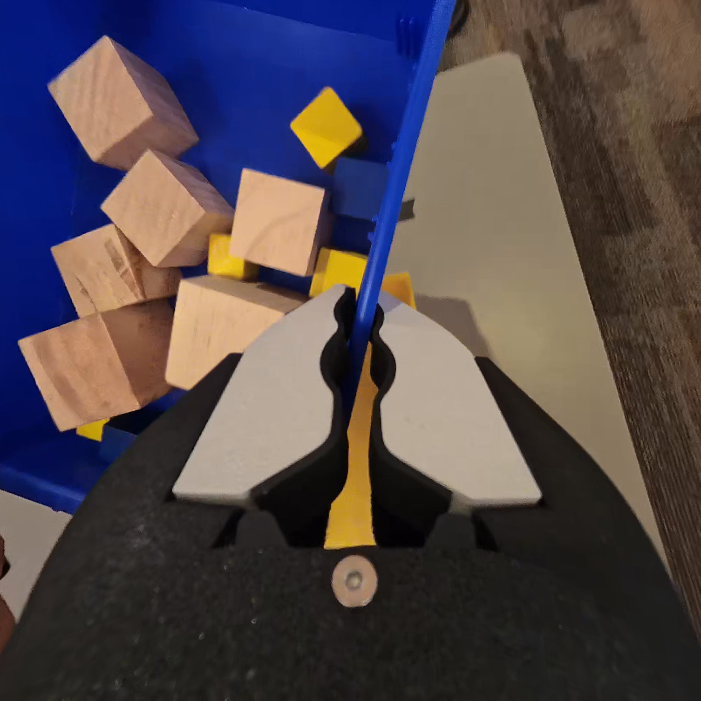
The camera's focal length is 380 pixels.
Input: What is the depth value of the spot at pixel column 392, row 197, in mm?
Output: 103 mm
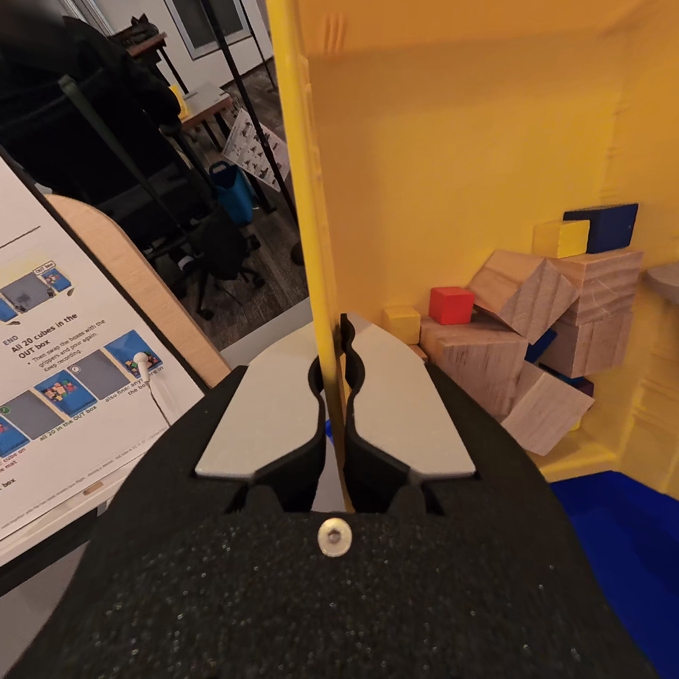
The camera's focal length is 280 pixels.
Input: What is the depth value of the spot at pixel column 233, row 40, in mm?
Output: 1050 mm
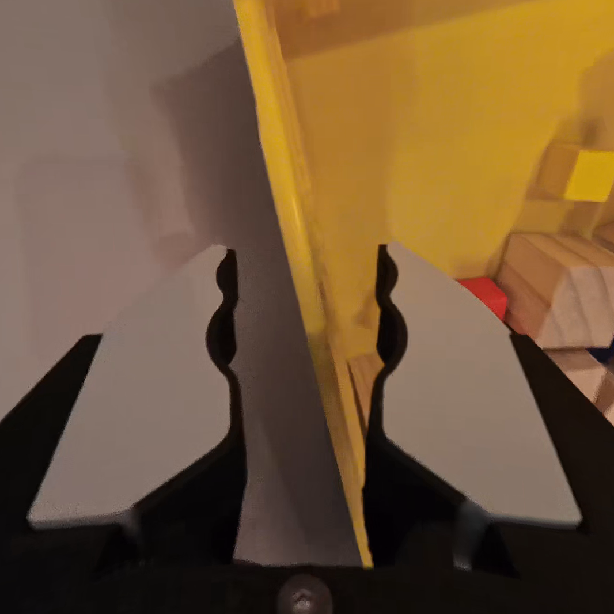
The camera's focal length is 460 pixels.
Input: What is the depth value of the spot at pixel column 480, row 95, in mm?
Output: 186 mm
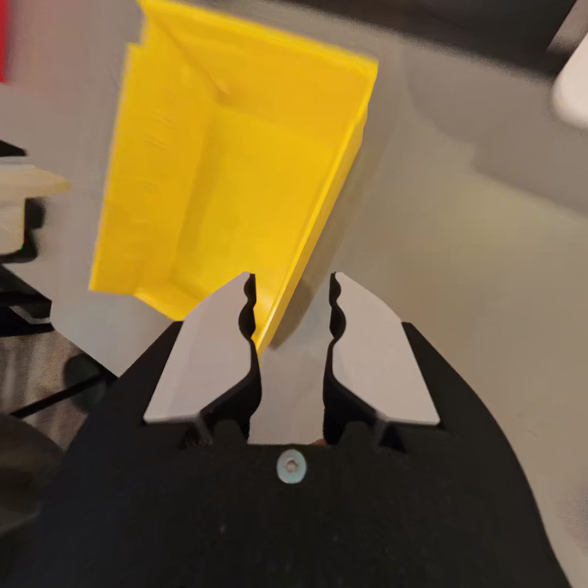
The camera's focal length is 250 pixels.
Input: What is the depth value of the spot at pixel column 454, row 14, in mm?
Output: 224 mm
